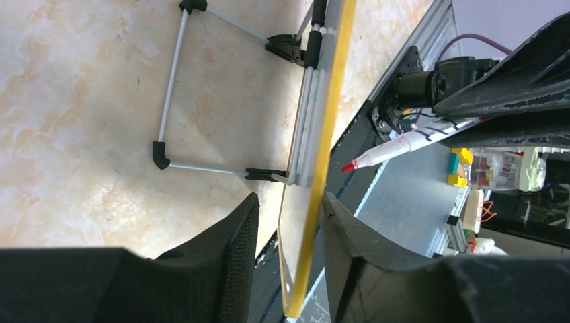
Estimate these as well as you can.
Operator: the marker near (438,130) less than 1.7 inches from the end effector fingertips
(yes/no)
Robot: no
